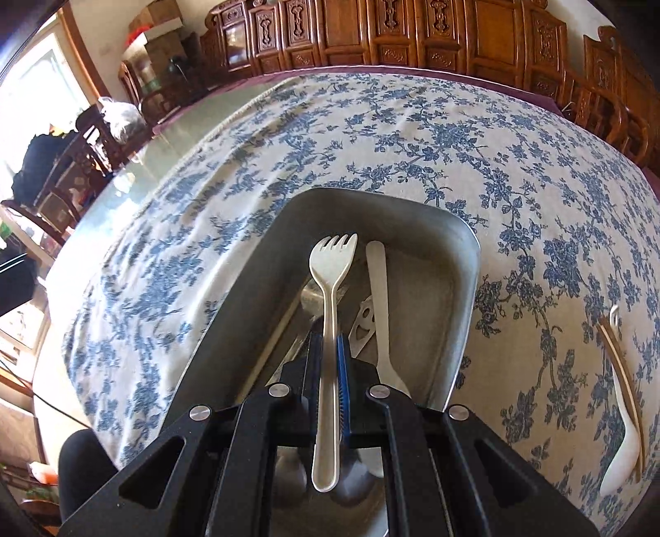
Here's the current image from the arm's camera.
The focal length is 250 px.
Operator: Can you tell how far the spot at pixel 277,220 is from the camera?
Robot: 15.4 centimetres.
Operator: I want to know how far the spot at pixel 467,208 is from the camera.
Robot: 19.9 centimetres.
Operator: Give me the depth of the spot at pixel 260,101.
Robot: 43.7 centimetres.
